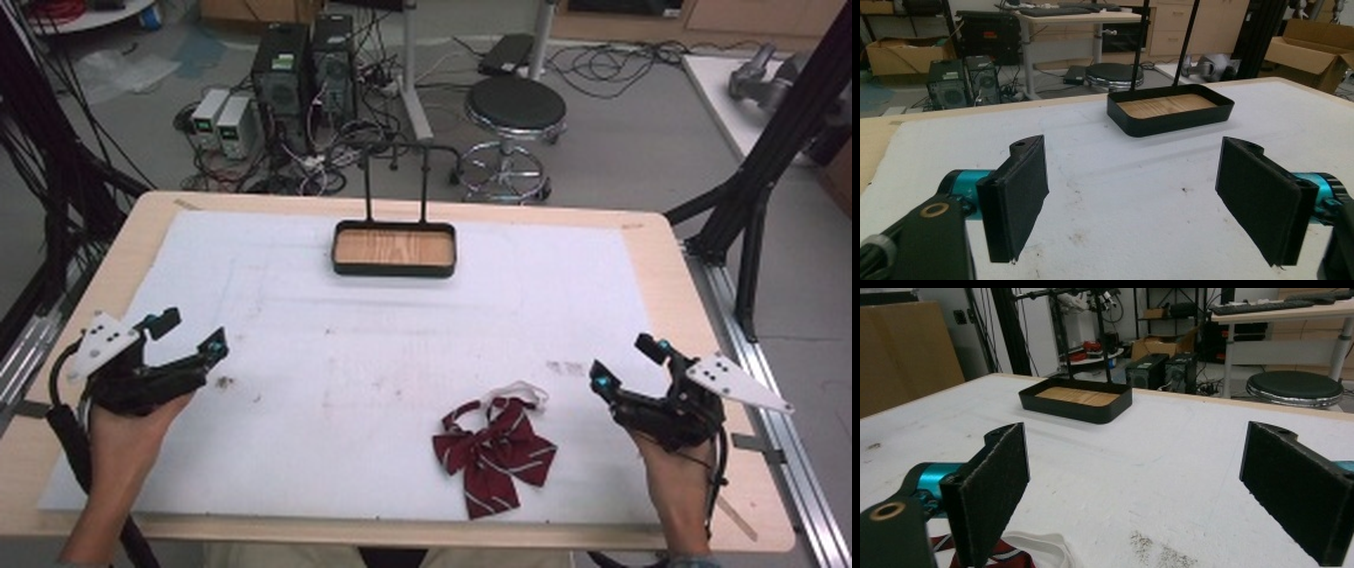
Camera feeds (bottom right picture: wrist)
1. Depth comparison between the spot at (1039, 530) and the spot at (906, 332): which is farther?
the spot at (906, 332)
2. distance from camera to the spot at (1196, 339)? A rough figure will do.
~2877 millimeters
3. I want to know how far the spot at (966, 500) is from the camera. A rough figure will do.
~63 millimeters
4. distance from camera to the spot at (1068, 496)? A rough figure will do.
~272 millimeters
